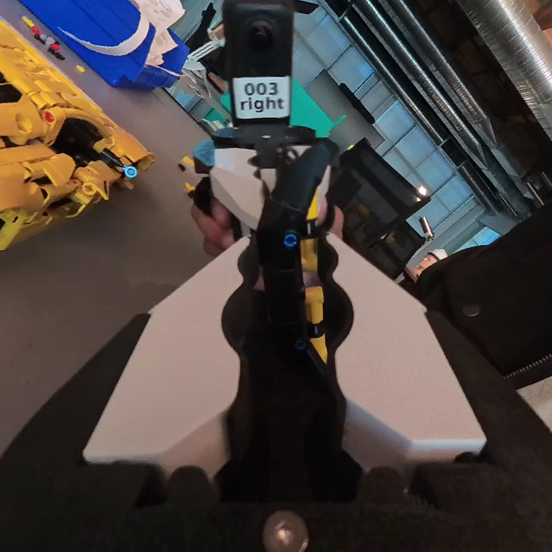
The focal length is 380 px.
1. Which one's further back, the surface at [5, 356] or the surface at [516, 386]?
The surface at [516, 386]
2. What's the camera's distance to the surface at [422, 498] (meters)?
~0.062 m
3. How far into the scene is the surface at [41, 382], counting from the camera (meters)?
~0.168 m
4. Is the surface at [135, 478] more in the foreground than the surface at [488, 246]?
Yep
5. Distance of the surface at [135, 478] relative to the surface at [516, 386] (meters)?
~0.328 m
